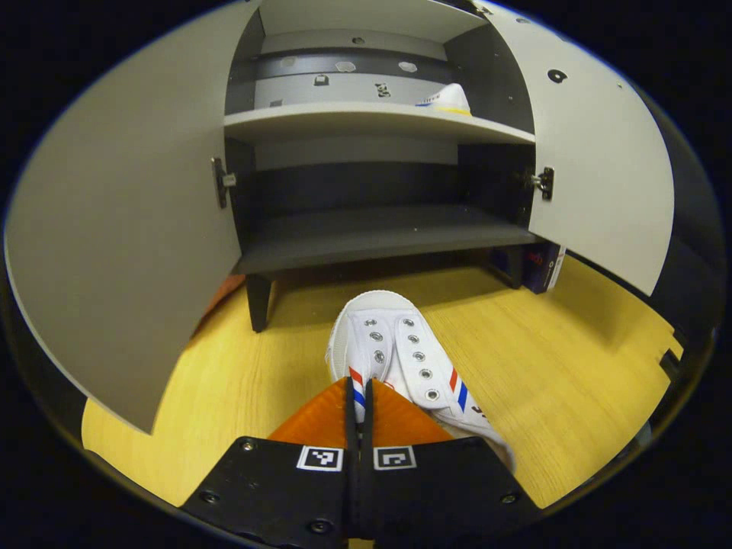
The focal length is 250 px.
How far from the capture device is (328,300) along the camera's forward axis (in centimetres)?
41.7

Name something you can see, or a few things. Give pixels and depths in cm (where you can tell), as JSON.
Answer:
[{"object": "shoe cabinet", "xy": [360, 122], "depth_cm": 27.1}, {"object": "yellow wooden floor", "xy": [559, 366]}, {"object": "white shoe", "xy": [406, 358]}]

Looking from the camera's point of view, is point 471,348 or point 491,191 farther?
point 491,191

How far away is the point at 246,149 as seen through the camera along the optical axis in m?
0.324

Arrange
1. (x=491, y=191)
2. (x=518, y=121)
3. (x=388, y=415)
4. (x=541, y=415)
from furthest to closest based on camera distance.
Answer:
1. (x=491, y=191)
2. (x=518, y=121)
3. (x=541, y=415)
4. (x=388, y=415)

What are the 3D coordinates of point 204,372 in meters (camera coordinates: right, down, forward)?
(-0.228, 0.157, 0.264)

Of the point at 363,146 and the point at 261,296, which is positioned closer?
the point at 261,296

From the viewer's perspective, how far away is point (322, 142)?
416 mm

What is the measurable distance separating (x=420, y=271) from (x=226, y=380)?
0.418 meters

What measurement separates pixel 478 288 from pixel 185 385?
0.531m

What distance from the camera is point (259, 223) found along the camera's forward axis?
1.352 ft

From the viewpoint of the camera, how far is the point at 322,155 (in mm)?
431

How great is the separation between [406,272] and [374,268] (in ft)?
0.223

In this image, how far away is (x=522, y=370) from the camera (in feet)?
0.865

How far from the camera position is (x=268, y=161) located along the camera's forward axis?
0.411m

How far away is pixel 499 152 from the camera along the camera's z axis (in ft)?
1.164

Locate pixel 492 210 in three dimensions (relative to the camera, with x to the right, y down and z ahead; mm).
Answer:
(252, -146, 426)

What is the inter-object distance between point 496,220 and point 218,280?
43.4cm
